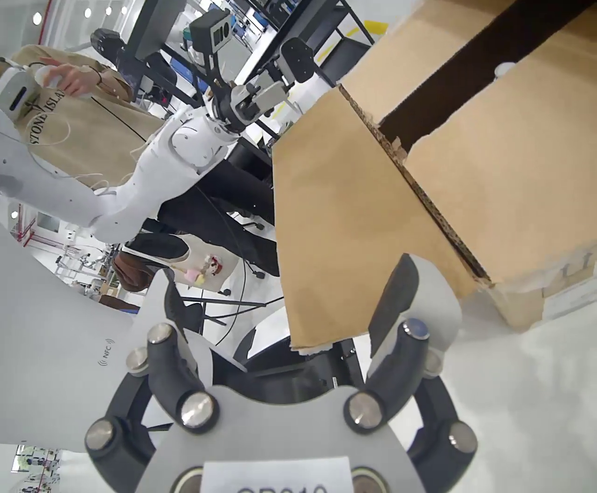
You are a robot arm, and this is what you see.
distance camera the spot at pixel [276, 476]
about 4.4 centimeters
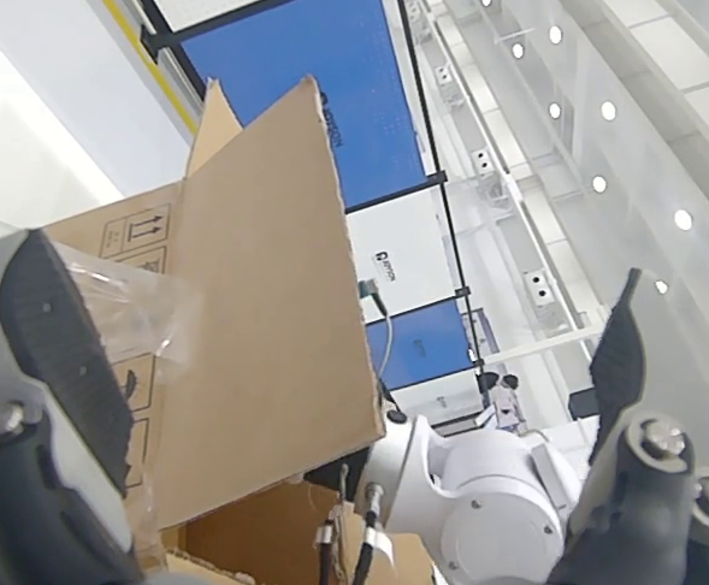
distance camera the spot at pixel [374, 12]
about 255.6 centimeters
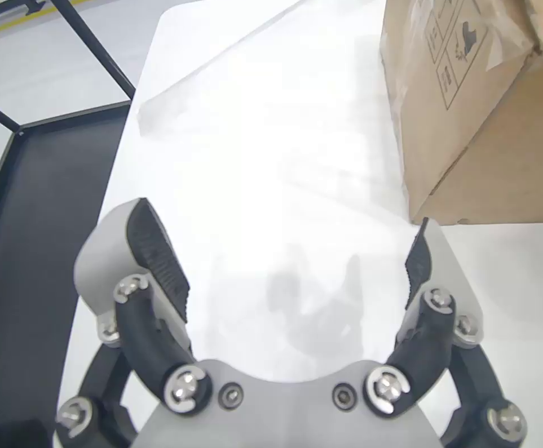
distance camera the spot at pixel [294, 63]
about 32.1 centimeters
